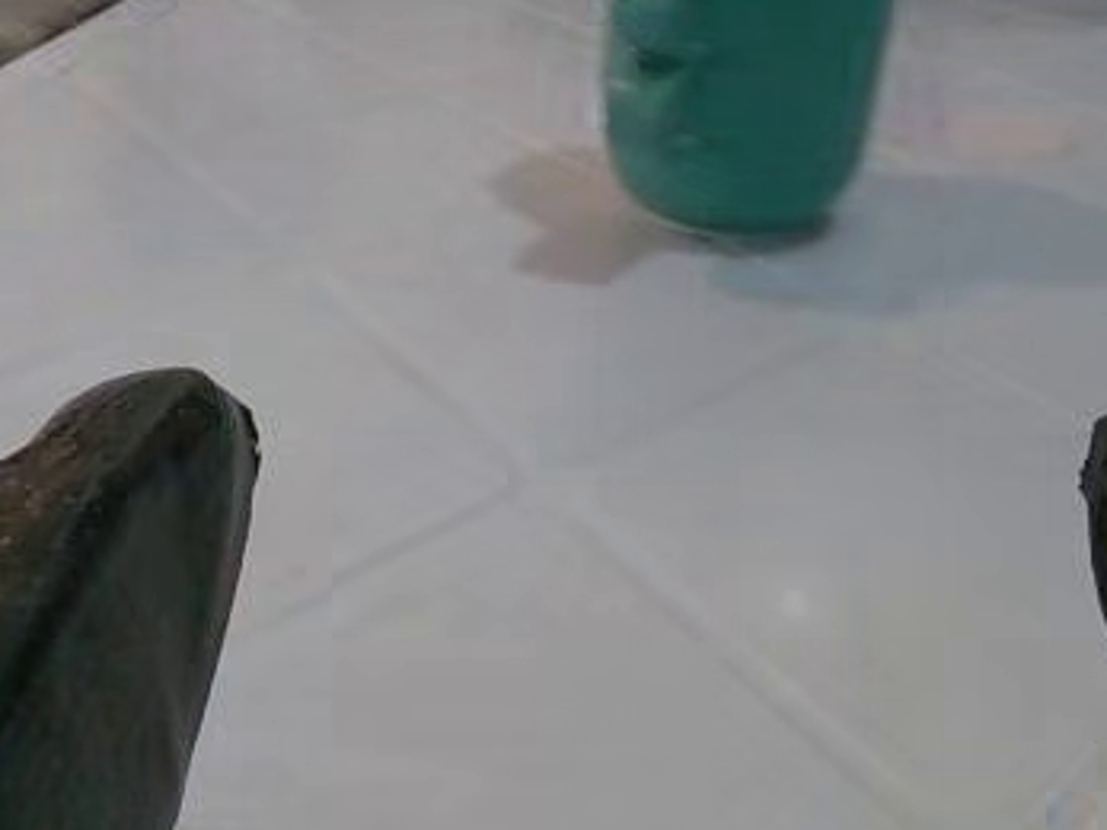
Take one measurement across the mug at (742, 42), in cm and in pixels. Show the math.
Physical size ≈ 7.4 cm
Edge pixels: (610, 26), (882, 60)
Apparent size = √((882 − 610)² + (60 − 26)²) = 274 px
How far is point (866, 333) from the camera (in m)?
0.322
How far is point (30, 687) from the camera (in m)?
0.062
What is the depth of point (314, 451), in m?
0.263
